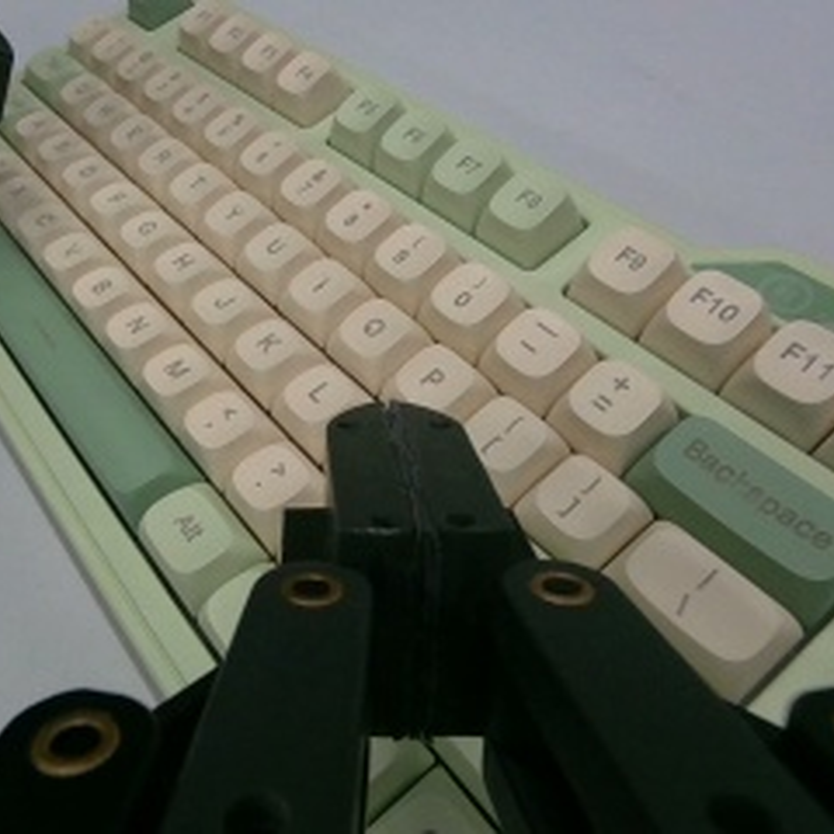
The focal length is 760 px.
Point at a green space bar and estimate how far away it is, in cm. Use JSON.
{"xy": [130, 453], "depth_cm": 15.8}
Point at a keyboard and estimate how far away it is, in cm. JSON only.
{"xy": [234, 251], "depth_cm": 19.0}
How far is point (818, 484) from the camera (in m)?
0.127
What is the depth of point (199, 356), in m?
0.169
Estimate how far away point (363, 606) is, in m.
0.066
